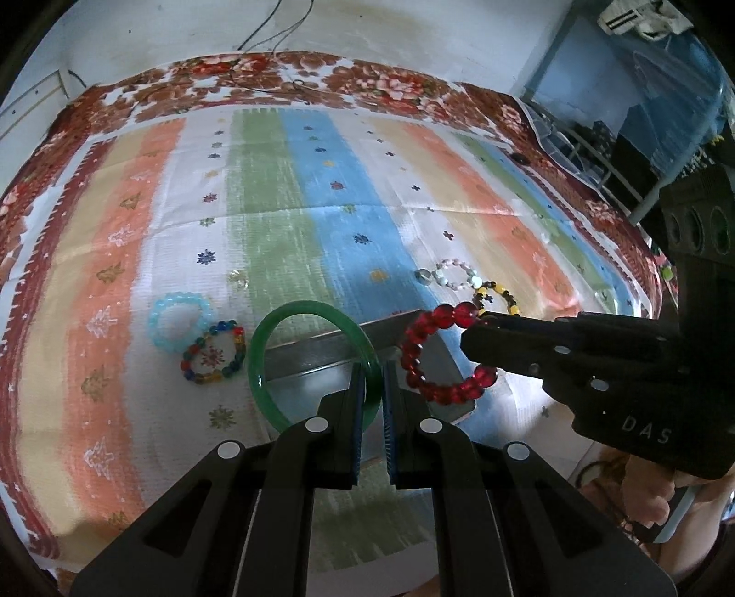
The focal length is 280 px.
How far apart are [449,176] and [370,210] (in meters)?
0.26

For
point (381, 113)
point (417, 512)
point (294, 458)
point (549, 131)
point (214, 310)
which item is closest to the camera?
point (294, 458)

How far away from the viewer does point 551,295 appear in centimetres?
41.1

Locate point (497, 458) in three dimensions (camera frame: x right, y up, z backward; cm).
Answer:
(3.6, -4.5, -6.8)

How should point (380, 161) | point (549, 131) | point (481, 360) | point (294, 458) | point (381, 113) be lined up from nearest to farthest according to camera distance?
point (294, 458) < point (481, 360) < point (380, 161) < point (381, 113) < point (549, 131)

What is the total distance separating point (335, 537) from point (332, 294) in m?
0.24

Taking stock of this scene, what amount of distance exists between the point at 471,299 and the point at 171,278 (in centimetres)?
36.4

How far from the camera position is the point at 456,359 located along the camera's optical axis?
0.29 metres

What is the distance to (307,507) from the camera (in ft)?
0.17

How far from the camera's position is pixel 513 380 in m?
0.29

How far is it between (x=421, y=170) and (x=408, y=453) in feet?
1.80

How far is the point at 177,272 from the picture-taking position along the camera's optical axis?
25.8 cm

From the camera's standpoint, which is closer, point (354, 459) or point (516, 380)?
point (354, 459)

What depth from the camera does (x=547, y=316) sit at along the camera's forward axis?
1.231 feet

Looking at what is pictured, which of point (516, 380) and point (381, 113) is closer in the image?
point (516, 380)

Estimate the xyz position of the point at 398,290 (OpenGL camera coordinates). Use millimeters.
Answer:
(31, 15, -327)

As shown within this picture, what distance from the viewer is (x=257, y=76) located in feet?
2.08

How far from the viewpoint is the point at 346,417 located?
0.286 ft

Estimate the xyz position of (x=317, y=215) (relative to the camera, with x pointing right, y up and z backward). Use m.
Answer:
(-0.074, 0.119, -0.363)

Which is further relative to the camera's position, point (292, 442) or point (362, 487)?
point (362, 487)

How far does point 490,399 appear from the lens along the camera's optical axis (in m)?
0.27

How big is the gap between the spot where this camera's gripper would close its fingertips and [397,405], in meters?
0.04

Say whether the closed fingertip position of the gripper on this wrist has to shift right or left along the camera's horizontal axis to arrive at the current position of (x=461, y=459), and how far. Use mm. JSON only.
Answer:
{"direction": "right", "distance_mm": 24}

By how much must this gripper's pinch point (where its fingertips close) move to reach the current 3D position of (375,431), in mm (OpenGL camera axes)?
(3, -77, -98)

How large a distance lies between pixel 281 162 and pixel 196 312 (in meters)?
0.30

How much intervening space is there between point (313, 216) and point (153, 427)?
31.3 centimetres

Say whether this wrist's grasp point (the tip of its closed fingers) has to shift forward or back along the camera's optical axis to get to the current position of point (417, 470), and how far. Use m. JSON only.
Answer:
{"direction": "back", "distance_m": 0.063}
